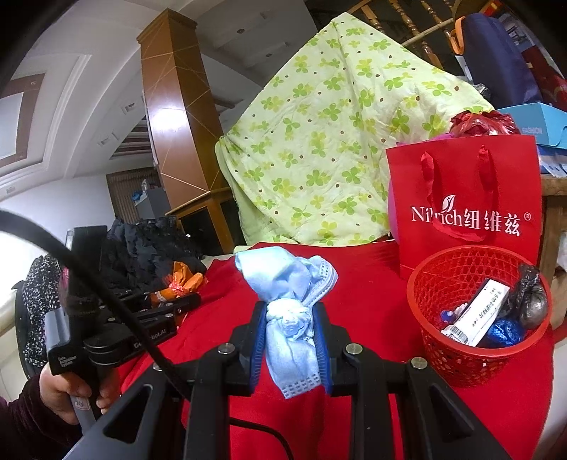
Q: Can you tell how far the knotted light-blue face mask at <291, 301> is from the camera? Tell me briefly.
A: 10.9 cm from the camera.
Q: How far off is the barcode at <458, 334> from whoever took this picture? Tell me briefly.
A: It's 17.5 cm away.
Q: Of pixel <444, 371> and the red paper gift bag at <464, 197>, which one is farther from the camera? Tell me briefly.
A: The farther one is the red paper gift bag at <464, 197>.
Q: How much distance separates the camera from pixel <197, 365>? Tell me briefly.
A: Roughly 6.4 cm.
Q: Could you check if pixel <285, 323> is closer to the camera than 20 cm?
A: Yes.
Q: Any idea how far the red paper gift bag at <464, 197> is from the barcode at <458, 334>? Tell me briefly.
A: 26.2 cm or so.
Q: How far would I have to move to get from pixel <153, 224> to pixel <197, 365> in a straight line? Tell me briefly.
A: 135.4 cm or so.
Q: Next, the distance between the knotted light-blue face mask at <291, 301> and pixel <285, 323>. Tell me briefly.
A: Around 1.3 cm.
